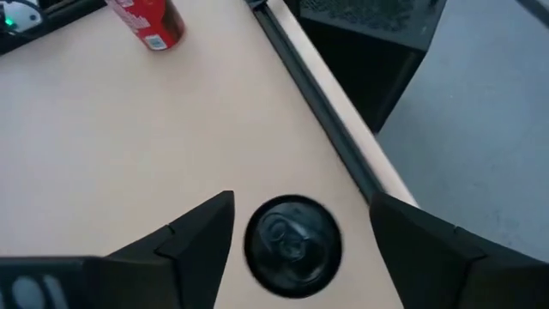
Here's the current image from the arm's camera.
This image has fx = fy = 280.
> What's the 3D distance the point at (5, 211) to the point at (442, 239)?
47.5 cm
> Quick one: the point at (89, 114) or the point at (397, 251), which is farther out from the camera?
The point at (89, 114)
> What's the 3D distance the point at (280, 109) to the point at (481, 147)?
112.8 cm
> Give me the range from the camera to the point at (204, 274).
7.5 cm
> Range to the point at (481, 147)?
111.8 cm
